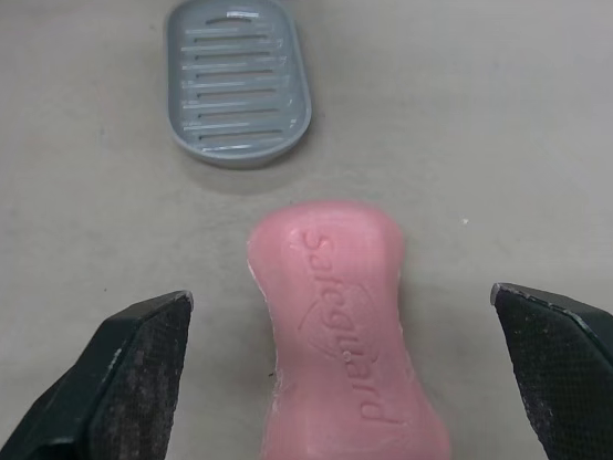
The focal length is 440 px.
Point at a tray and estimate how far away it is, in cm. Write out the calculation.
Location: (240, 87)
Opposite edges: (168, 81), (306, 79)
Size in pixels = √((306 - 168)² + (81 - 79)²) = 138 px
Actual size ≈ 6.1 cm
Depth = focal length × actual size / size in pixels = 440 × 6.1 / 138 = 19.4 cm
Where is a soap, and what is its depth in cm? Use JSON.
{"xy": [340, 348], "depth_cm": 11.4}
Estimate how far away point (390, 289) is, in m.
0.12
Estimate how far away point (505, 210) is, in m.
0.17
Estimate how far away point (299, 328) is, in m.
0.12
